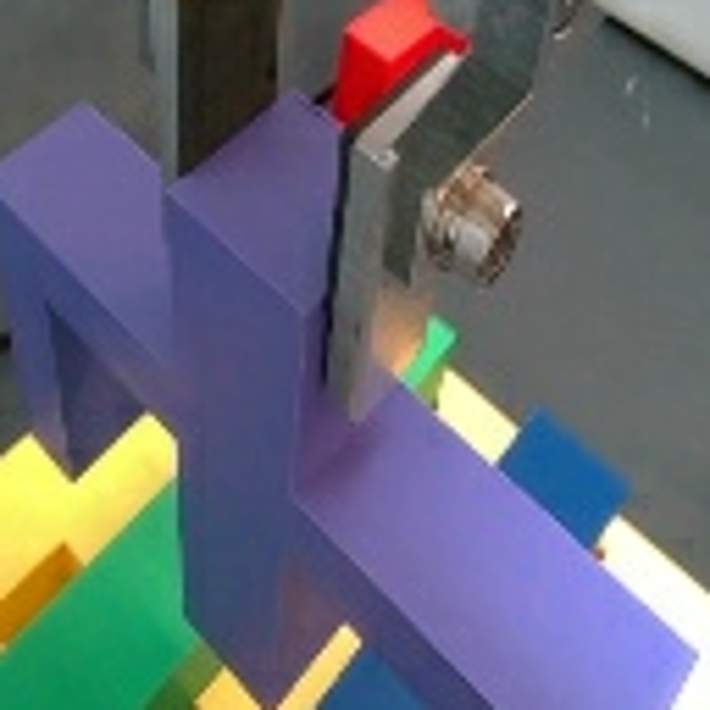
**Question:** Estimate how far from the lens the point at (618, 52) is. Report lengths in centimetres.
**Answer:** 63.2

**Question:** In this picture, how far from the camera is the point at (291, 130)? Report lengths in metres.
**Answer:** 0.157

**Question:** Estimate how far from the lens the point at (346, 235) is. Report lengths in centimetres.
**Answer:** 12.6

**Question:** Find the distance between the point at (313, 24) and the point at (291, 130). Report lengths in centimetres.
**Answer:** 38.6

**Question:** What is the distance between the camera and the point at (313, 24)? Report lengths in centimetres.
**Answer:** 52.6

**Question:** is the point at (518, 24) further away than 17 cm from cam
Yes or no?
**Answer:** No

